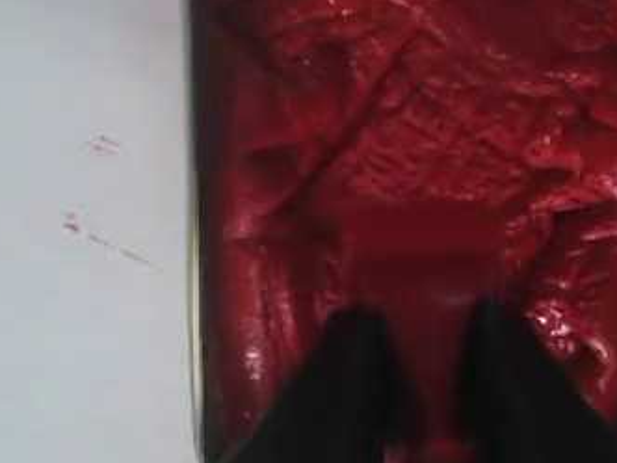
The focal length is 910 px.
| the spot at pixel (614, 276) depth estimate | 16.0 cm |
| the spot at pixel (142, 64) distance from lens | 16.8 cm |
| range to the spot at pixel (216, 430) | 17.1 cm |
| the spot at pixel (138, 12) to the spot at pixel (270, 359) dist | 6.6 cm |
| depth order the spot at pixel (389, 179) vs the spot at pixel (487, 326) - farther | the spot at pixel (389, 179) |
| spatial distance the spot at pixel (216, 430) to the spot at pixel (142, 64) | 6.7 cm |
| direct distance the spot at pixel (487, 326)–the spot at pixel (614, 276) | 6.3 cm |
| camera range to the spot at pixel (138, 12) | 16.5 cm |
